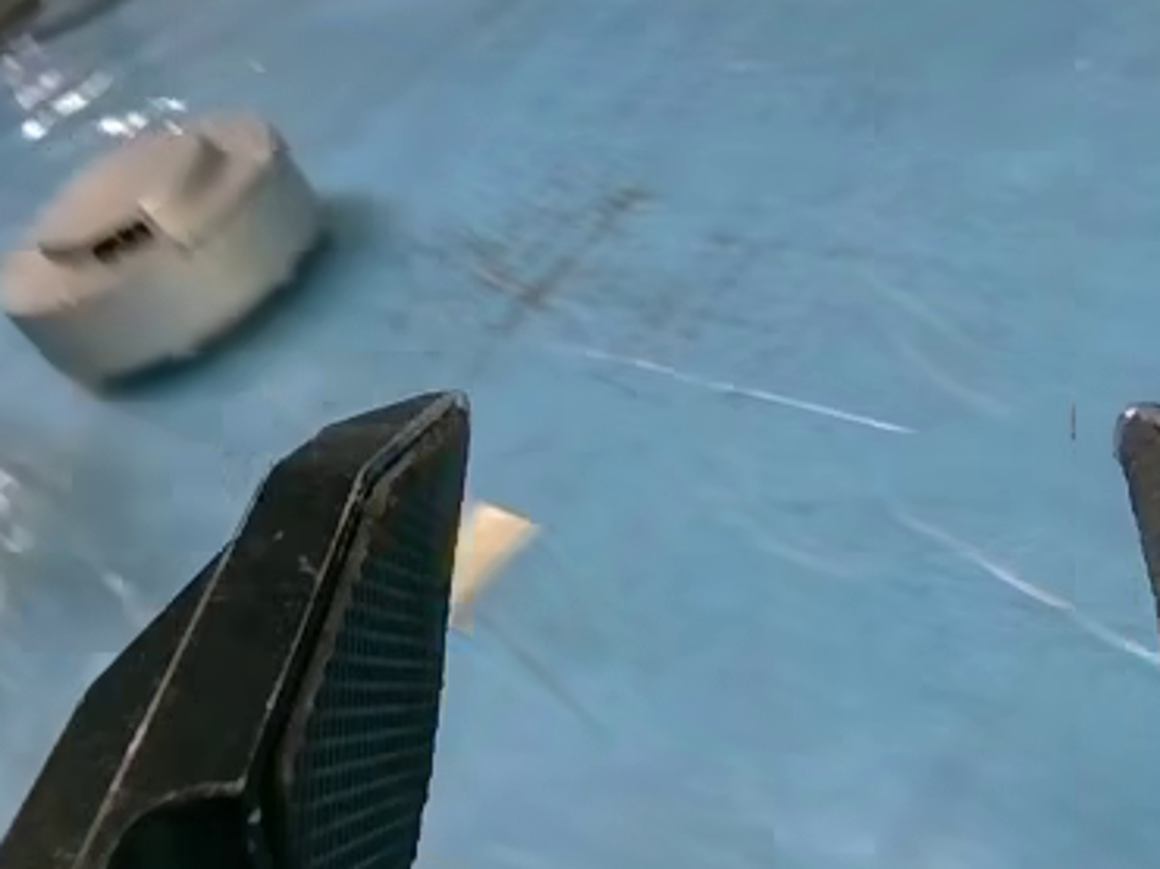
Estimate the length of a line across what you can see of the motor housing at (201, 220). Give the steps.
Physical size: about 8.4 cm
Endpoints: (26, 331), (297, 160)
Apparent size = sqrt((297 - 26)^2 + (331 - 160)^2) = 320 px
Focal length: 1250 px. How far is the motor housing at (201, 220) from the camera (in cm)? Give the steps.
Distance = focal length * physical size / apparent size = 1250 * 8.4 / 320 = 32.8 cm
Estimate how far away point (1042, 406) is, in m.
0.208
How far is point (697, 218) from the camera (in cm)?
29.7
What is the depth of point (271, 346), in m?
0.325
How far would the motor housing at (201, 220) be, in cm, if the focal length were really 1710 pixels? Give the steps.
Distance = focal length * physical size / apparent size = 1710 * 8.4 / 320 = 44.9 cm
